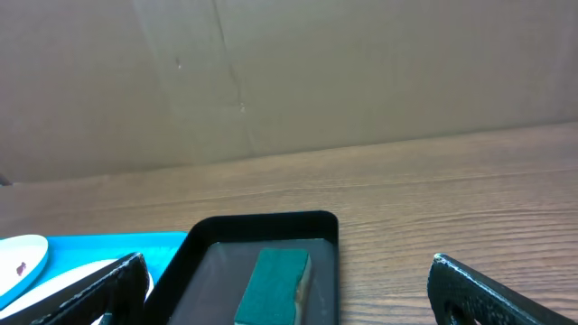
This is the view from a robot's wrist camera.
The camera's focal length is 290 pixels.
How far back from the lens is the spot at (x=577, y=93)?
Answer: ~52.2 centimetres
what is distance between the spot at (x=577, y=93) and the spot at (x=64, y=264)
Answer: ~88.9 centimetres
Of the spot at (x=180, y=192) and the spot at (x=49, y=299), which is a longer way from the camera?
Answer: the spot at (x=180, y=192)
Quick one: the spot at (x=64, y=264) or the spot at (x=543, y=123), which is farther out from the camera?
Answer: the spot at (x=543, y=123)
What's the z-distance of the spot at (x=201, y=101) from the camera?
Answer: ~61.2 centimetres
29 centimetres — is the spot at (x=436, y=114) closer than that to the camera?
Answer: no
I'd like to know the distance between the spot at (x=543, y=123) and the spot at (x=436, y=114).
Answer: ~20.0 centimetres
